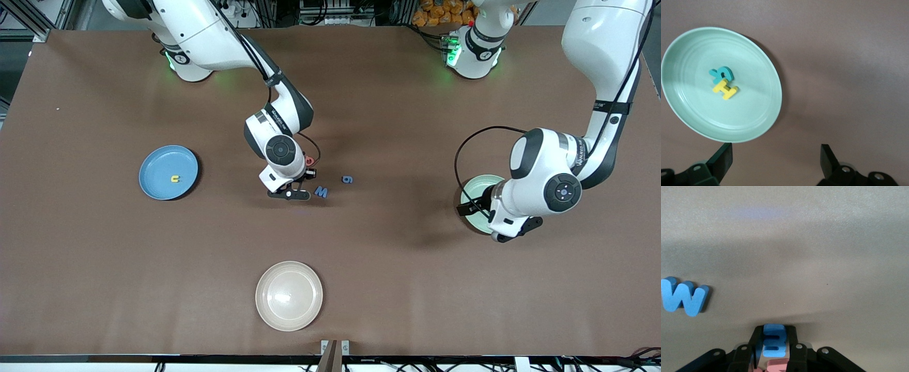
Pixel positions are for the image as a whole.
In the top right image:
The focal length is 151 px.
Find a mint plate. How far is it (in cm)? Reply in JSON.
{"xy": [758, 116], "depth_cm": 27.9}
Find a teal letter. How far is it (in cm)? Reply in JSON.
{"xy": [721, 73], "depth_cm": 24.9}
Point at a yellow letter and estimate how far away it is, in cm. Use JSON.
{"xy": [725, 89], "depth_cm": 25.6}
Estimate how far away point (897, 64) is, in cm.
23.6
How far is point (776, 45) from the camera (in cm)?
23.7
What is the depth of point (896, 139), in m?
0.29
